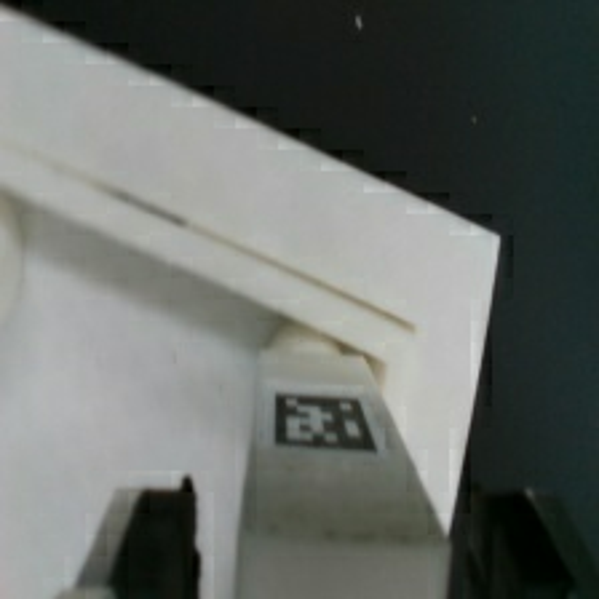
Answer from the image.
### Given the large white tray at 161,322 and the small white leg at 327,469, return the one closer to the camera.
The small white leg.

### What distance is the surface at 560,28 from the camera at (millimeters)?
146 millimeters.

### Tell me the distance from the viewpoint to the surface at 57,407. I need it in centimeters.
14.5 centimeters.

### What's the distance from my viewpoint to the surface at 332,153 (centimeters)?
14.6 centimeters.

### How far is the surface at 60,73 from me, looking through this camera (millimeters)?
114 millimeters.

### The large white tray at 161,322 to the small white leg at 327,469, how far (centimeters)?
9.0 centimeters.

